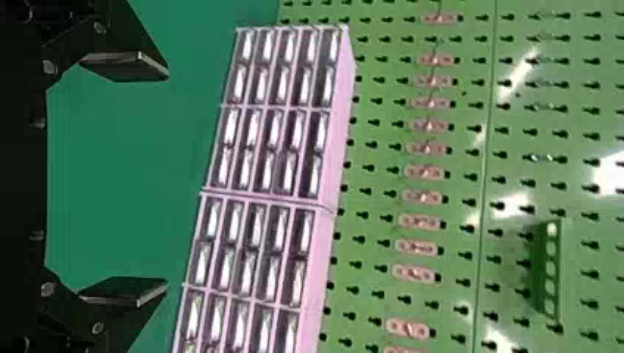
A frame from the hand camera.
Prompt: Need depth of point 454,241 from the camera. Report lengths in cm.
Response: 59.6

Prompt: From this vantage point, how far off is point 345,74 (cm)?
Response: 60.2

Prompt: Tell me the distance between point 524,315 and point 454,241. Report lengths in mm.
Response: 164

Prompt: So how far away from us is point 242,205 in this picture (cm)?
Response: 54.3

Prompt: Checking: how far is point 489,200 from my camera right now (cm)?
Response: 59.6

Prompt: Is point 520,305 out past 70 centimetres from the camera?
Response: no

